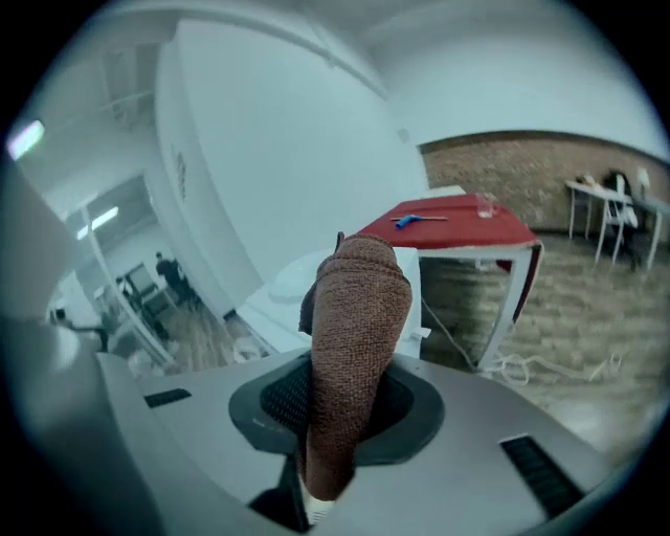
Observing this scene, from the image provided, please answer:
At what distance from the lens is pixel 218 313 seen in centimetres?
187.2

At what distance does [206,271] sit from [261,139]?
2.01 meters

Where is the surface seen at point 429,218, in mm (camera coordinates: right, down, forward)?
(467, -260, 723)

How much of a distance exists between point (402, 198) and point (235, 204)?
5.253ft

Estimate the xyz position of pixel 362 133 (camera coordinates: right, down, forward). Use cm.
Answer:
(18.5, -103.6, 98.2)

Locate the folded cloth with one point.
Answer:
(356, 336)

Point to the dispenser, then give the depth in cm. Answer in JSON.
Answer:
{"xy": [280, 297], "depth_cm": 23.2}

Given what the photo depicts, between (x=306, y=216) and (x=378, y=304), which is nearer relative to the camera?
(x=378, y=304)

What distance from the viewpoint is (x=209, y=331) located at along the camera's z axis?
6.018 ft

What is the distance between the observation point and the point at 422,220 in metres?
0.73

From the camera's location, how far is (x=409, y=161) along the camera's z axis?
1.78 m

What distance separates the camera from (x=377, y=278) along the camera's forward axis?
7.6cm

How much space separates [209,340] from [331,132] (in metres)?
2.53

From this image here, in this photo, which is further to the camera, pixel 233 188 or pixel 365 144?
pixel 365 144

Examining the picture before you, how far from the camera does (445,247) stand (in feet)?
1.59

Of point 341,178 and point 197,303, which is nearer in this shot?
point 341,178

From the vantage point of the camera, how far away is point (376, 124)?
1.18 metres

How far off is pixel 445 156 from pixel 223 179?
259.1 centimetres

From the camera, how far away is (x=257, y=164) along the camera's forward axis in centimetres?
44.6
